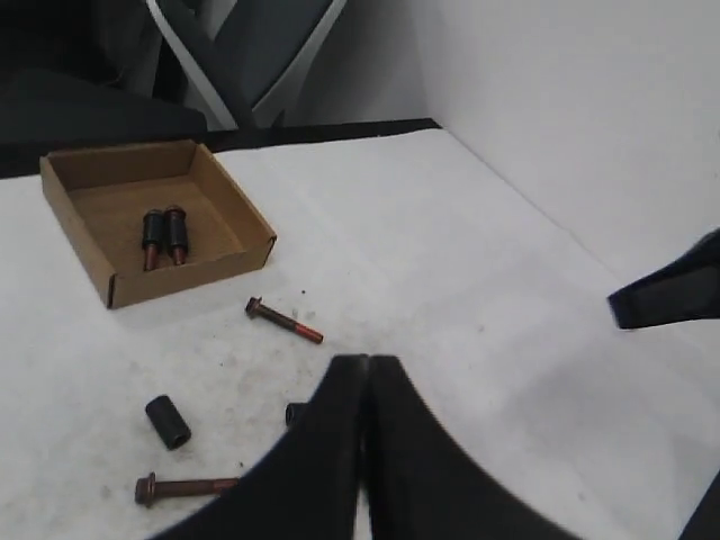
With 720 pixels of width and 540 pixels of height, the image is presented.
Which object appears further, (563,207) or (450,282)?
(563,207)

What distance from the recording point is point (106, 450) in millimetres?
369

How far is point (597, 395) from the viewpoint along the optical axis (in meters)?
0.585

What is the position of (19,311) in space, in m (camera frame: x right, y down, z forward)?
(-0.256, 0.049, 0.420)

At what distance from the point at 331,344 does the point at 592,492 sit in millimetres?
260

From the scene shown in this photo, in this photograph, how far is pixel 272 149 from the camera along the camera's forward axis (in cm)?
71.3

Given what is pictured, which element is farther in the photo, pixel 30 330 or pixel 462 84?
pixel 462 84

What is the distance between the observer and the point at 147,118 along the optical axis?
1.161 m

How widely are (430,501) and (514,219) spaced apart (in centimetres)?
77.2

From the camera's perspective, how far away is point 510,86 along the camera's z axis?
2.750 ft

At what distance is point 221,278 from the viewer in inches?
20.18

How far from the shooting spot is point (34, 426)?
364 mm

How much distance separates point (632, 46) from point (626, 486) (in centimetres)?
50.9

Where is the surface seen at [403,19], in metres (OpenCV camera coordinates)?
(0.073, -0.392, 0.967)

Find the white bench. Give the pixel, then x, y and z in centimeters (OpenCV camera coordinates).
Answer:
(473,249), at (14.3, 0.4, 70.8)

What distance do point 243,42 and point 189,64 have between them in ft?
1.248

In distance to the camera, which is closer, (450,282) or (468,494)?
(468,494)

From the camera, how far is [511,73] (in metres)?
0.832
